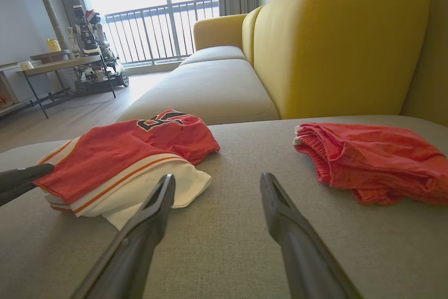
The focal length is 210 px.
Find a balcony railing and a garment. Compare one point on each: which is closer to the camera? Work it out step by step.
Balcony railing: at (148, 32), depth ≈ 364.9 cm
Garment: at (112, 163), depth ≈ 26.2 cm
Depths: 26.2 < 364.9
Closer to the camera: garment
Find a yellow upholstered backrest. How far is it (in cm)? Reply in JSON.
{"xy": [338, 37], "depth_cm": 49.7}
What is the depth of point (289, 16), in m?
0.578
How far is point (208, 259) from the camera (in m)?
0.201
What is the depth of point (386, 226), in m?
0.208
